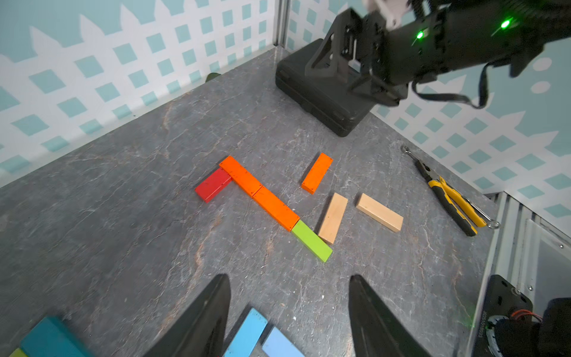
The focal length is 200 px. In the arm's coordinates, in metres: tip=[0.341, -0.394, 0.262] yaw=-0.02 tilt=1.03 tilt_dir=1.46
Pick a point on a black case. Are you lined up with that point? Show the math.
Black case: pixel (340, 109)
Spot straight below the gripper: (263, 299)
Gap right in the picture ≈ 0.144 m
Gap up in the picture ≈ 0.337 m
Picture right, in the arm's axes = (cos(yaw), sin(yaw)) = (cos(-0.02), sin(-0.02)) = (1.000, -0.020)
Picture up, in the arm's axes = (-sin(yaw), cos(yaw)) = (0.020, 1.000)
Move = gap right · picture right + gap up · picture up = 0.144 · (1.000, -0.020) + 0.337 · (0.020, 1.000) = (0.151, 0.334) m
Goal = tip + move = (0.341, -0.394) + (0.151, 0.334) = (0.492, -0.060) m
Length of the move = √(0.151² + 0.334²) = 0.367 m
Lined up (within 0.02 m)? 0.367 ≥ 0.02, so no
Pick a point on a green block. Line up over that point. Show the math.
Green block: pixel (302, 231)
Spot straight below the gripper: (263, 299)
Gap right in the picture ≈ 0.061 m
Gap up in the picture ≈ 0.095 m
Picture right, in the arm's axes = (cos(yaw), sin(yaw)) = (cos(-0.02), sin(-0.02)) = (1.000, -0.020)
Picture up, in the arm's axes = (-sin(yaw), cos(yaw)) = (0.020, 1.000)
Move = gap right · picture right + gap up · picture up = 0.061 · (1.000, -0.020) + 0.095 · (0.020, 1.000) = (0.063, 0.094) m
Goal = tip + move = (0.341, -0.394) + (0.063, 0.094) = (0.404, -0.300) m
Length of the move = √(0.063² + 0.094²) = 0.113 m
Already lined up (within 0.02 m)? 0.113 ≥ 0.02, so no
